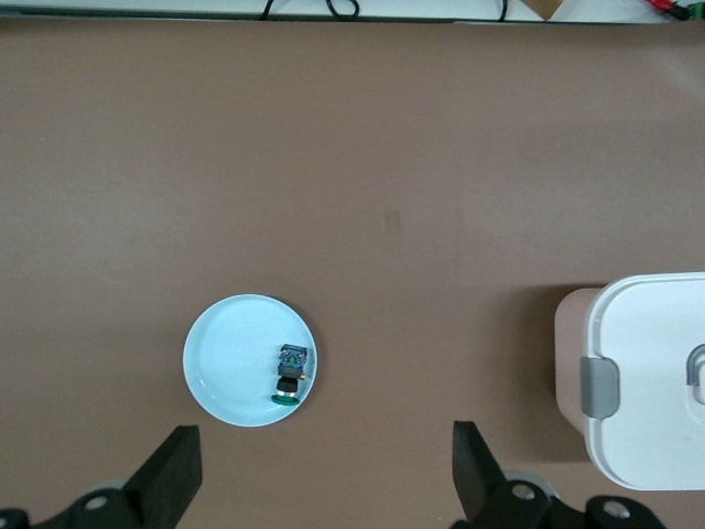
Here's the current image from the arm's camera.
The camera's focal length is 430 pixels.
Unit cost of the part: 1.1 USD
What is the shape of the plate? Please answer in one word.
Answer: Round
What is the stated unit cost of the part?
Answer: 1.1 USD
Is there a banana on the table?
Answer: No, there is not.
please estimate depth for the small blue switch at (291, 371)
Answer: 57.6 cm
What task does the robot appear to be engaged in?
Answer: The robot appears to be handling a small component on or near a plate.
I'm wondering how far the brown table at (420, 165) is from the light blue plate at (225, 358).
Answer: 38.9 cm
